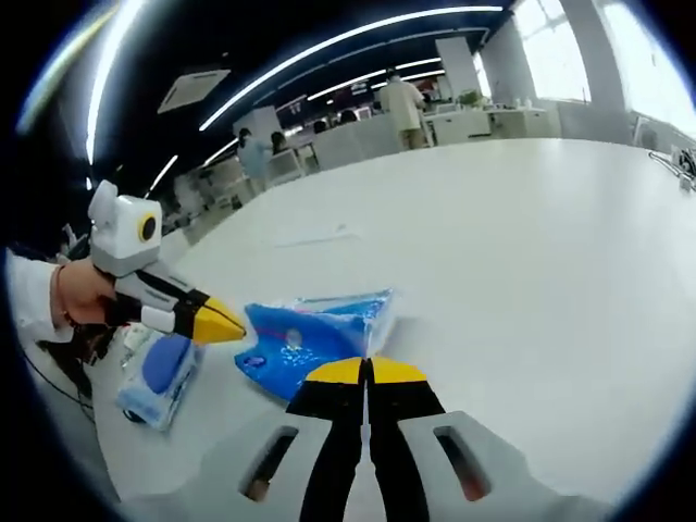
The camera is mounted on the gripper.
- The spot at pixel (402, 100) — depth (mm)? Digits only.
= 2114
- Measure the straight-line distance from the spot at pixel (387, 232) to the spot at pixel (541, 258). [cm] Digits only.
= 21.2
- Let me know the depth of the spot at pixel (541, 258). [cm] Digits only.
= 18.7
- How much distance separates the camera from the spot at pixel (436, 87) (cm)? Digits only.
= 421.2
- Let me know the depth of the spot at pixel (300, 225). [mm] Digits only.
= 473
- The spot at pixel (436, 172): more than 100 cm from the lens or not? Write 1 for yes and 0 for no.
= 0
